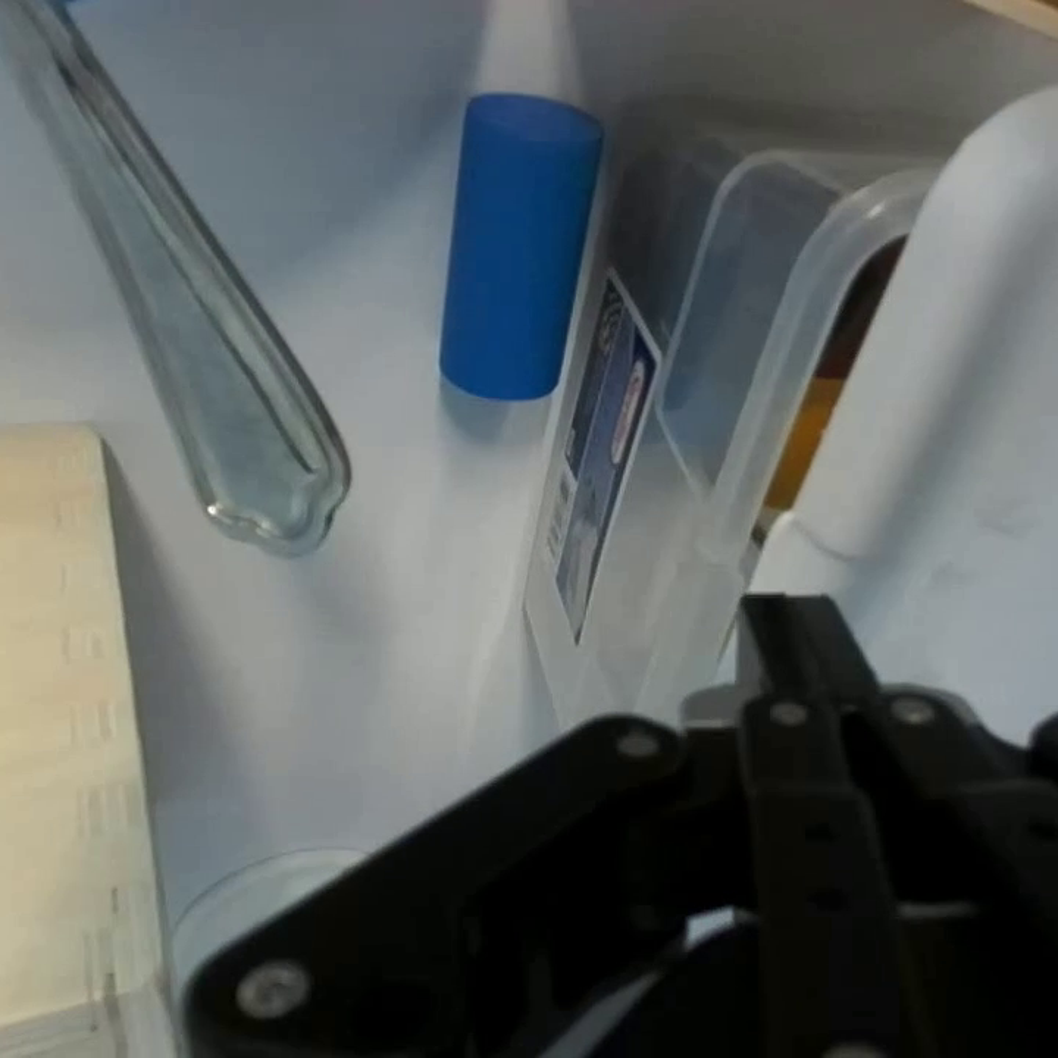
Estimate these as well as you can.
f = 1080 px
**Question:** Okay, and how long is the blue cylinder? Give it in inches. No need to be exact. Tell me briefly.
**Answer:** It measures roughly 3 in.

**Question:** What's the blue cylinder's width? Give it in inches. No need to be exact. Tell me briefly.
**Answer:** Approximately 1 in.

